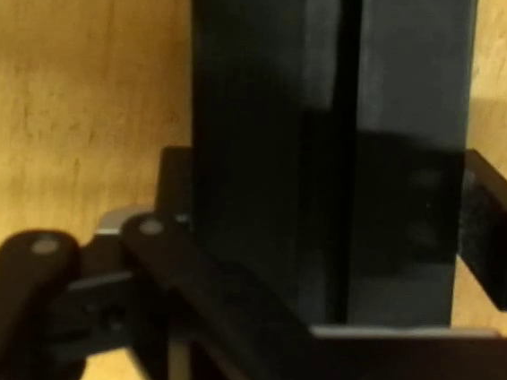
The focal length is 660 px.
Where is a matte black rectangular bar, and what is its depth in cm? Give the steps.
Location: (417, 25)
Edge pixels: (355, 135), (464, 143)
Size in the image = √((464 - 355)² + (143 - 135)²) = 109 px
Real size ≈ 2.4 cm
Depth = focal length · real size / size in the image = 660 · 2.4 / 109 = 14.5 cm
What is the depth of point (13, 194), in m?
0.194
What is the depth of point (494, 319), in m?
0.212
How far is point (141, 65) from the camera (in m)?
0.183
